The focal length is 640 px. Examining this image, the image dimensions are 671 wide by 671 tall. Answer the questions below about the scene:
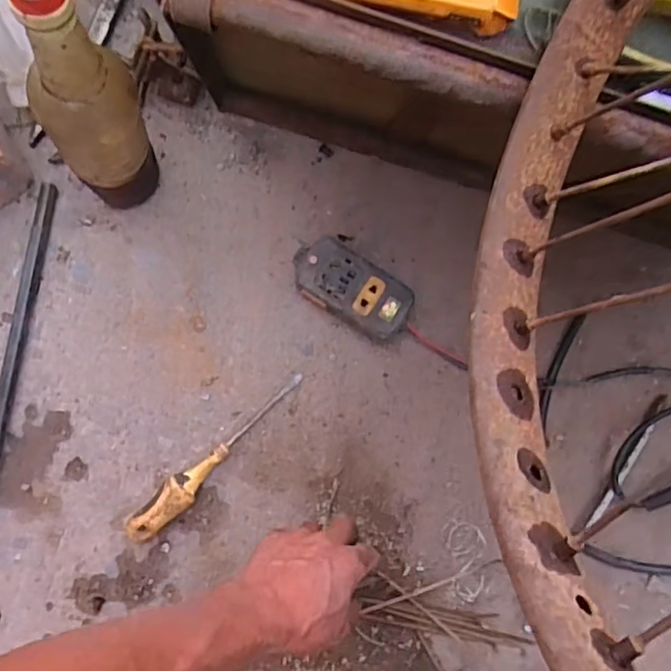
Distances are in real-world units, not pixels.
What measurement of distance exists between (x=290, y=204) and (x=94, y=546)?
0.38 meters

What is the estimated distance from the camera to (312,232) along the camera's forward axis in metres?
0.65

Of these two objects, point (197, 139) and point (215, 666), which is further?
point (197, 139)

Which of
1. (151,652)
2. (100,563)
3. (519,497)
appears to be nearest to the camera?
(519,497)

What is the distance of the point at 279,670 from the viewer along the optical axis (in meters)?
0.62

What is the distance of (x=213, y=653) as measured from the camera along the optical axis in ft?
1.26

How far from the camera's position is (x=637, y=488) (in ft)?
2.15

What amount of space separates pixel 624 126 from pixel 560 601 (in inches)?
11.08

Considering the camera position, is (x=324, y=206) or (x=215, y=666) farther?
(x=324, y=206)

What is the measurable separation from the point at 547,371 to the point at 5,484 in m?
0.54

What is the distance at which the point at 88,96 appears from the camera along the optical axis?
45.0cm

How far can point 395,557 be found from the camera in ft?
2.09

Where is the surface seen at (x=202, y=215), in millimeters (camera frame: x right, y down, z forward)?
(-134, -121, 645)

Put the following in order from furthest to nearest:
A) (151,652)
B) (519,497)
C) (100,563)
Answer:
(100,563)
(151,652)
(519,497)

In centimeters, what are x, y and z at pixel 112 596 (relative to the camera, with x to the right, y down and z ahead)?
(-21.1, 24.6, 60.7)

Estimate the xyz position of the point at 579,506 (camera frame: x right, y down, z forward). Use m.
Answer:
(0.247, 0.173, 0.651)

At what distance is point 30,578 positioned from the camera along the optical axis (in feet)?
1.98

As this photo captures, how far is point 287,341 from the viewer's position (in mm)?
644

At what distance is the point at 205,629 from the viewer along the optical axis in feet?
1.27

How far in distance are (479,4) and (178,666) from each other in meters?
0.42

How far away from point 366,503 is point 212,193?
347 millimetres

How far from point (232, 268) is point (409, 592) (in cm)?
36.5
